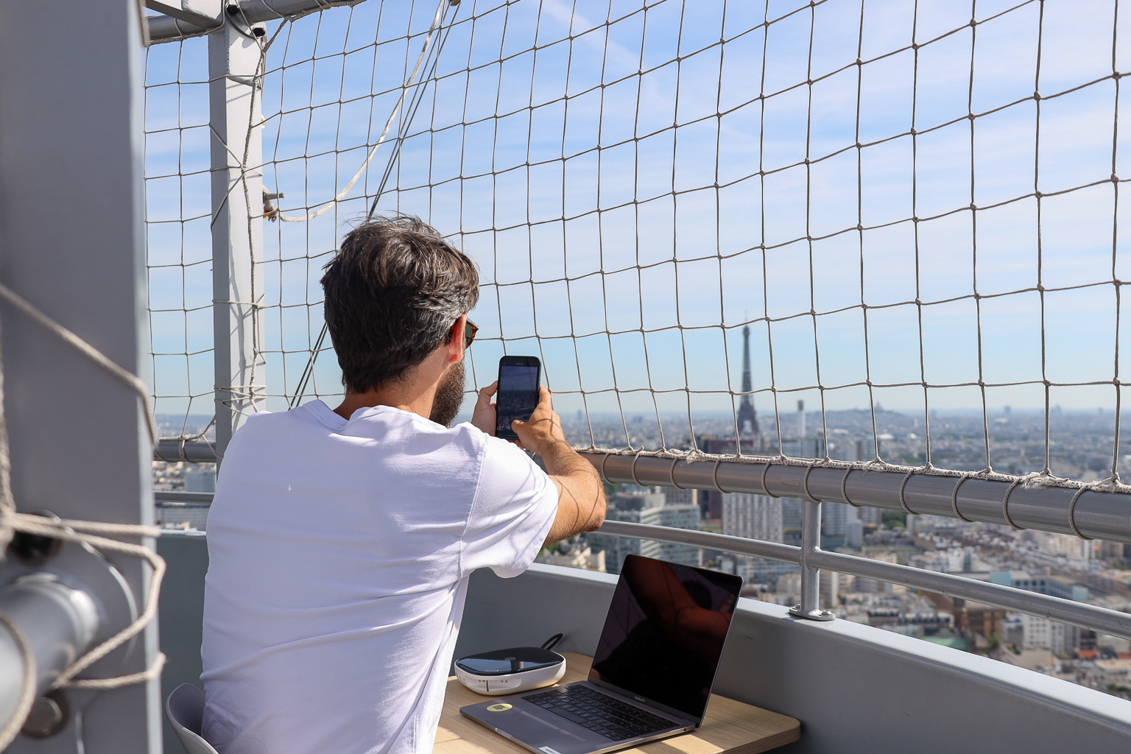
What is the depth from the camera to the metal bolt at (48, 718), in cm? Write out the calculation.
Opposite edges: (27, 716), (69, 716)
Real size across the view ≈ 1.9 cm
Size in pixels = 69 - 27 = 42 px
Focal length ≈ 900 px
Depth = focal length * real size / size in pixels = 900 * 1.9 / 42 = 40.7 cm
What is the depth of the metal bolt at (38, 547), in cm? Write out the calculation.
Opposite edges: (10, 542), (58, 551)
Real size across the view ≈ 2.1 cm
Size in pixels = sqrt((58 - 10)^2 + (551 - 542)^2) = 49 px
Depth = focal length * real size / size in pixels = 900 * 2.1 / 49 = 38.6 cm
